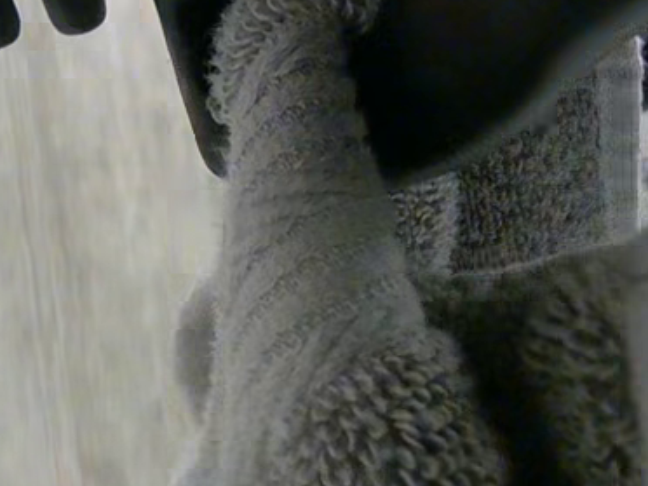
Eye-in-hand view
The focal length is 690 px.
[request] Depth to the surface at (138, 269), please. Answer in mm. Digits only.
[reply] 728
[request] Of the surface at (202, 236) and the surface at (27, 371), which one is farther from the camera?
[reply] surface at (202, 236)
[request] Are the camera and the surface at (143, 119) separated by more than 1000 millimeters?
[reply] no
